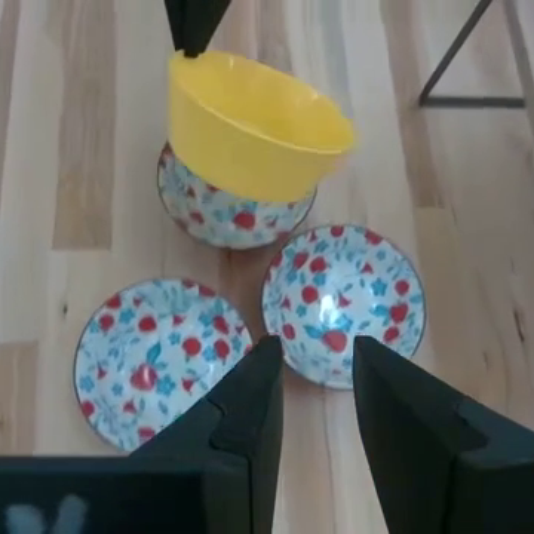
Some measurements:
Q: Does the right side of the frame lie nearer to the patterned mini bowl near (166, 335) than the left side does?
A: no
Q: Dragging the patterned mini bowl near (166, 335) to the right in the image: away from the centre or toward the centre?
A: toward the centre
